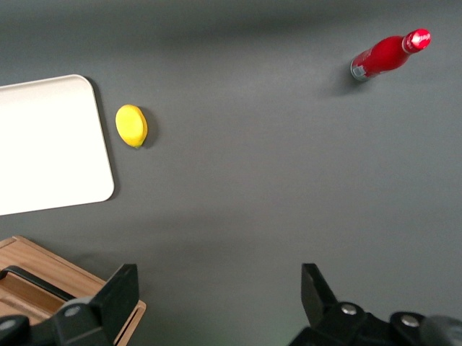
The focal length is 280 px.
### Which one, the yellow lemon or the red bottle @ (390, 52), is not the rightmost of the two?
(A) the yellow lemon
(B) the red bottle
A

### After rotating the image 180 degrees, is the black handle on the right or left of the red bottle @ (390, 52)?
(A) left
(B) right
B

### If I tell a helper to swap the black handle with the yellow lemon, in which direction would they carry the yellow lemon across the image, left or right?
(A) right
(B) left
B

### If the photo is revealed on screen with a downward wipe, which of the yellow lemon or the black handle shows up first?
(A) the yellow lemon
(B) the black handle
A

